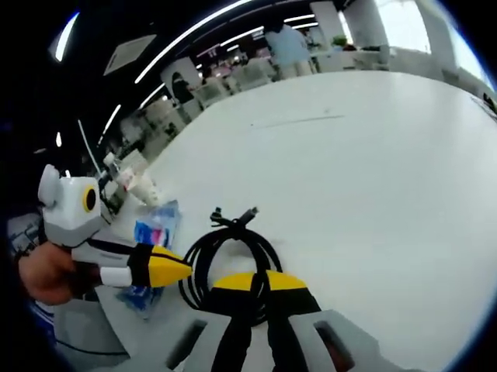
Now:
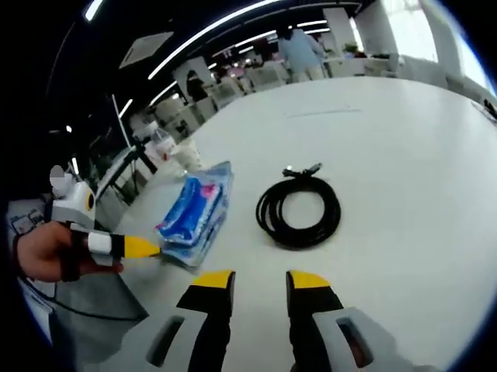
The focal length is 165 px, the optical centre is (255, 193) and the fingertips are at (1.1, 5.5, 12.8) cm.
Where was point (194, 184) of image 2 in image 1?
[142, 230]
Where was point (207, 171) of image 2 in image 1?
[159, 210]
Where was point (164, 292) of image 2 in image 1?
[135, 335]
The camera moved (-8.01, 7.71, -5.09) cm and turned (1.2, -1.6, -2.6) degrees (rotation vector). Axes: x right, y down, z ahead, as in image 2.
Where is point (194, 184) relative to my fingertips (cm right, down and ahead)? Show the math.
Match in image 1: (142, 230)
Lens distortion: too large to triangulate
Estimated depth ≈ 28.9 cm
Right of the camera ≈ -11.2 cm
Down from the camera ≈ -1.8 cm
Offset = (right, down, depth) - fingertips = (-11.2, -1.8, 28.9) - (1.1, 5.5, 12.8) = (-12.3, -7.3, 16.1) cm
Between the fingers? no
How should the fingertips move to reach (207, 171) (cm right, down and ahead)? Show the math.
Match in image 1: (159, 210)
Lens distortion: too large to triangulate
Estimated depth ≈ 33.8 cm
Right of the camera ≈ -10.2 cm
Down from the camera ≈ -4.7 cm
Offset = (right, down, depth) - fingertips = (-10.2, -4.7, 33.8) - (1.1, 5.5, 12.8) = (-11.3, -10.2, 21.0) cm
Between the fingers? no
